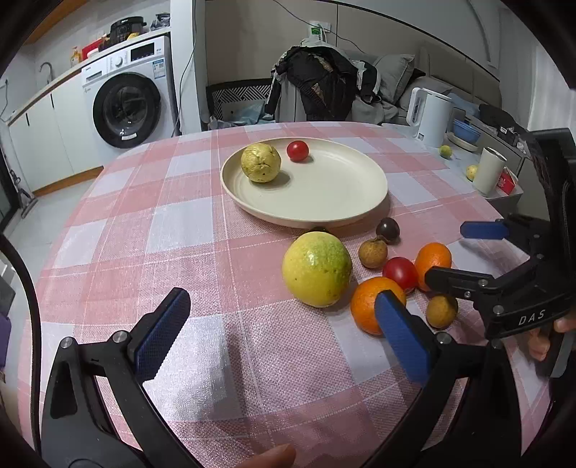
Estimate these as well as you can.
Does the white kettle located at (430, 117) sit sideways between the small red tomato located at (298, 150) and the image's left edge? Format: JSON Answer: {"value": "no"}
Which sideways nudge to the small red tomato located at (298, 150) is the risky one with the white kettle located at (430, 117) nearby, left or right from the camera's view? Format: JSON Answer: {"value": "right"}
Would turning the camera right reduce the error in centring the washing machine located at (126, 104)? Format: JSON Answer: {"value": "no"}
